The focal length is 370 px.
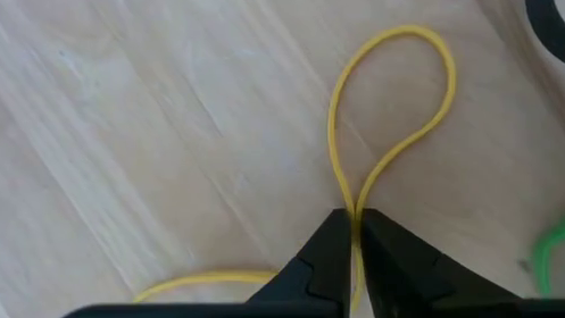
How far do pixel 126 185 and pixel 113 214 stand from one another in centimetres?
1.1

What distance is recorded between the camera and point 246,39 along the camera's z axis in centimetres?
10.4

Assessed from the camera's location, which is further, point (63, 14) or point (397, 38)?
point (63, 14)

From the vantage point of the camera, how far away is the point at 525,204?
9.0 centimetres

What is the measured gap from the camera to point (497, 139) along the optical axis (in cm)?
8.9

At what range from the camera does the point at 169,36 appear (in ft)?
0.359

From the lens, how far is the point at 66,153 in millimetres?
123

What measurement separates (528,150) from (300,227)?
0.210 feet

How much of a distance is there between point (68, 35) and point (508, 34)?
0.410 ft

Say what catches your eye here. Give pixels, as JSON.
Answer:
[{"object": "yellow rubber band", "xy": [389, 128]}]

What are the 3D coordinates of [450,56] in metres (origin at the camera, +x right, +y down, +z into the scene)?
(0.043, -0.026, 0.089)

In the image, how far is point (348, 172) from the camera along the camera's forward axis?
0.327ft

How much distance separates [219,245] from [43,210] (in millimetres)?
62

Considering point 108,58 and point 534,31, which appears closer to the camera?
point 534,31

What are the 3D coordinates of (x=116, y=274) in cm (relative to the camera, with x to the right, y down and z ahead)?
(-5.3, 3.7, 12.4)

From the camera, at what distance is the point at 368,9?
0.093 meters

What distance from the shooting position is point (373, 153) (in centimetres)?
9.7

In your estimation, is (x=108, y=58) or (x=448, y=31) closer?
(x=448, y=31)
